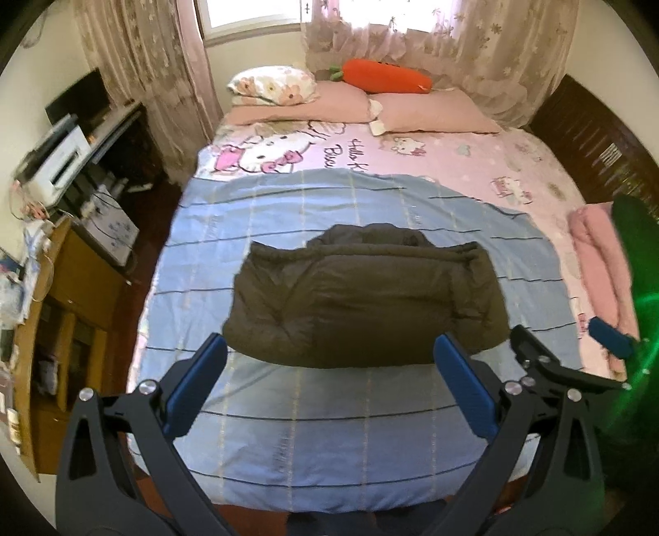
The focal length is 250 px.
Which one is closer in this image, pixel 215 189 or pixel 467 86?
pixel 215 189

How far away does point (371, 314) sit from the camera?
44.7 centimetres

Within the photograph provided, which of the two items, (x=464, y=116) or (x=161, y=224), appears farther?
(x=161, y=224)

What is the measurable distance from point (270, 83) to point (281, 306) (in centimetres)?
92.0

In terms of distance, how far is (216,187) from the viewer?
761 millimetres

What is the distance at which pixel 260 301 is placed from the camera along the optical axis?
1.534ft

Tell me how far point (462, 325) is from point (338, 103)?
985 mm

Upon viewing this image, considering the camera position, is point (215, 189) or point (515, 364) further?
point (215, 189)

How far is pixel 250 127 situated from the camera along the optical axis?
941mm

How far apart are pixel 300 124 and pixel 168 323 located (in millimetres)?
904

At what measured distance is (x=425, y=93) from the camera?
3.286 feet

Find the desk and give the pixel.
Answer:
[103,132]

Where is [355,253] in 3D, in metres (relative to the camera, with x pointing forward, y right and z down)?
(0.482, 0.049, -0.019)

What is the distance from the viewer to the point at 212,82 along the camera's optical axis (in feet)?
3.362

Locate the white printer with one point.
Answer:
[58, 165]

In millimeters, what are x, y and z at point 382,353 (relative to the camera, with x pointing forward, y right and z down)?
(447, 100, 168)

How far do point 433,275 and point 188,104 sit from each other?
1437mm

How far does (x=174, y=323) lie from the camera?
0.538 meters

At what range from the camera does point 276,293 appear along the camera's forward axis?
1.547 ft
